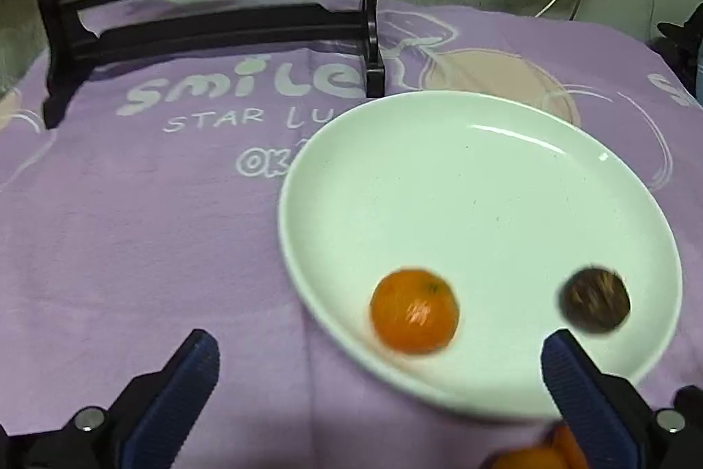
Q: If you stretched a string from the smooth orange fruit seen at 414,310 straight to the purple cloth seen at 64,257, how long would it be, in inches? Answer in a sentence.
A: The distance separating the smooth orange fruit seen at 414,310 and the purple cloth seen at 64,257 is roughly 9.1 in.
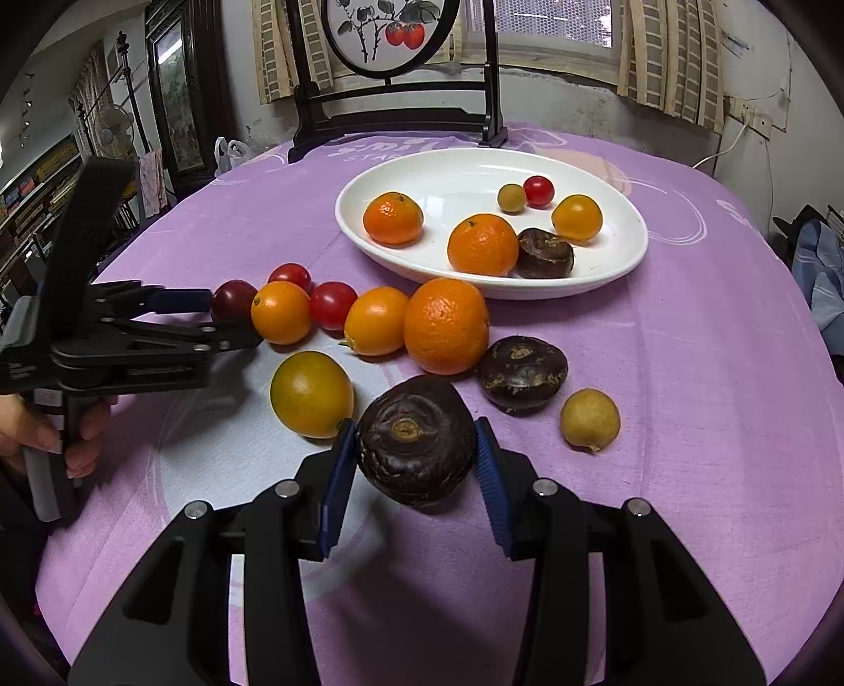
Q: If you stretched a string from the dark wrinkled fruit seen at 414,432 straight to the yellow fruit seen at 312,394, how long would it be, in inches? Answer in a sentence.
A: The distance separating the dark wrinkled fruit seen at 414,432 and the yellow fruit seen at 312,394 is roughly 1.9 in.
